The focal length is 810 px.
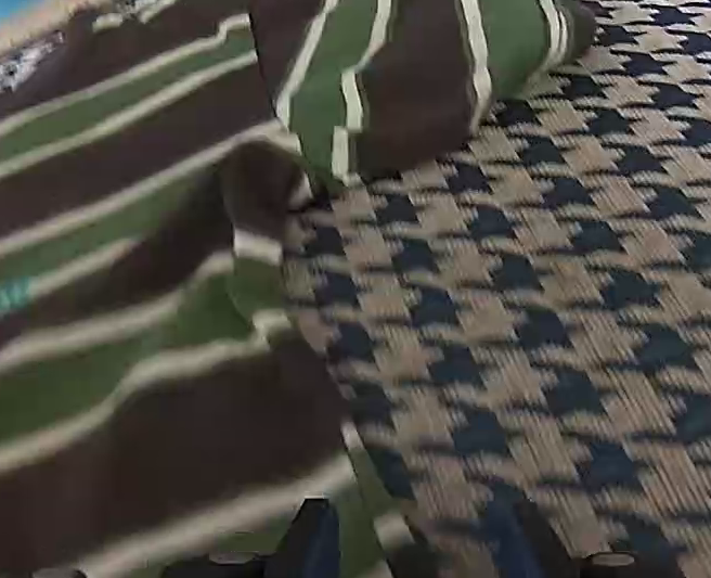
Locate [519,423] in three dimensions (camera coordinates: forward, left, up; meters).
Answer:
(0.189, -0.039, -0.032)

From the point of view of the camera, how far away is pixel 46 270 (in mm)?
286

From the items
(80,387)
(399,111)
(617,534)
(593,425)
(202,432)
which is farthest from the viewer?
(399,111)

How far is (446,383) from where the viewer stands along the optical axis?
20.3 centimetres

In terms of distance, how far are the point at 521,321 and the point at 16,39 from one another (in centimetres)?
39.1

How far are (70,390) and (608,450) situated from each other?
0.519 ft

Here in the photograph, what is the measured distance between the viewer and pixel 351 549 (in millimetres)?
176

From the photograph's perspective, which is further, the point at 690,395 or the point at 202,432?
the point at 202,432

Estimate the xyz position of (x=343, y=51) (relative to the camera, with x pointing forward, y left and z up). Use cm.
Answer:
(31.1, 0.6, 9.4)

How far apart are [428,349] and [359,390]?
0.021 m

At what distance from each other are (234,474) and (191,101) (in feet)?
0.606

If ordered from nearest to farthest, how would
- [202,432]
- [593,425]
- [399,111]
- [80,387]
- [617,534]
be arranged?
[617,534] < [593,425] < [202,432] < [80,387] < [399,111]

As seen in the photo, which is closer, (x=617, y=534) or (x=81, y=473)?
(x=617, y=534)

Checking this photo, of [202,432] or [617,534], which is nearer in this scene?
[617,534]

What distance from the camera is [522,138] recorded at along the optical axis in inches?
10.22

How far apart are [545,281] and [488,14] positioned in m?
0.111

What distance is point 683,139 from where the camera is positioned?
0.778 feet

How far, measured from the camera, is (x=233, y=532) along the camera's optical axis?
0.186 metres

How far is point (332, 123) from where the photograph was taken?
27.9cm

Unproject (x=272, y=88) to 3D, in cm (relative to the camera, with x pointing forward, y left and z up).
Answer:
(31.2, 3.3, 7.9)

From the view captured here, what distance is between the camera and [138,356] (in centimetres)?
23.6

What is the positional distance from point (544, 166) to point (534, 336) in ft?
0.225

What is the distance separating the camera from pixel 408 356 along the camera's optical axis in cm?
21.3
